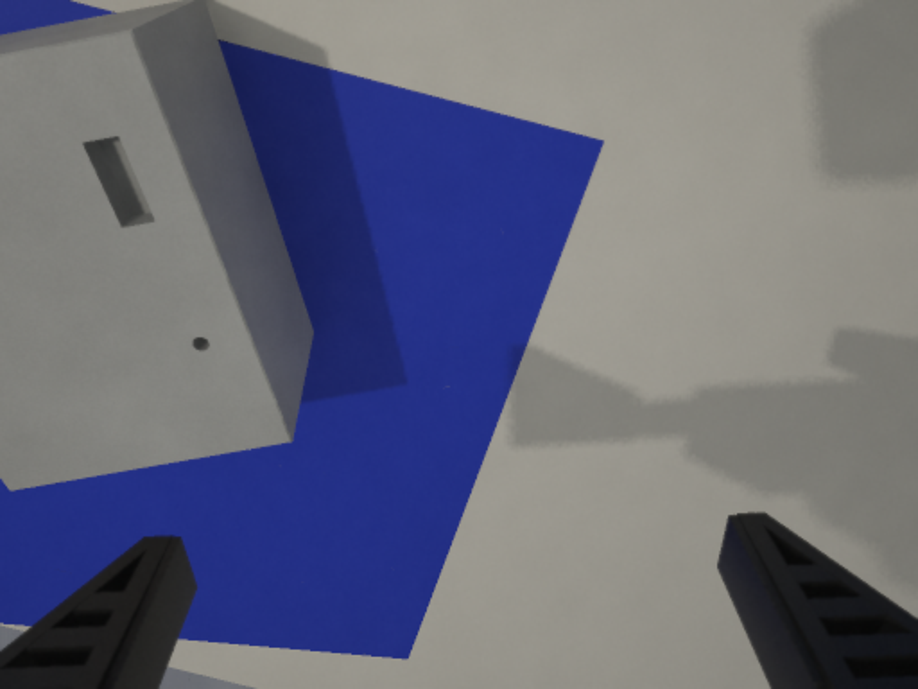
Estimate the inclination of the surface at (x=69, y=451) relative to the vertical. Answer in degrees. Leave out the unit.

90

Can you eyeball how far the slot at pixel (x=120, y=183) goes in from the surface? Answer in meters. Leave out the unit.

0.007

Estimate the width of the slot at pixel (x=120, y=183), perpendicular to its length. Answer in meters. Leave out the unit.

0.008

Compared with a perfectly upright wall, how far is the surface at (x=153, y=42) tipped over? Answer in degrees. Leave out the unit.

0

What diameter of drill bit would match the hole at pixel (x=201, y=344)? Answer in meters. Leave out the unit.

0.004

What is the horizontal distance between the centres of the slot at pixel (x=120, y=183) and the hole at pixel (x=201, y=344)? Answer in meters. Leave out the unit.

0.044

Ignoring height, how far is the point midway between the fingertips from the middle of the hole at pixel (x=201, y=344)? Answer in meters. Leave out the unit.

0.061

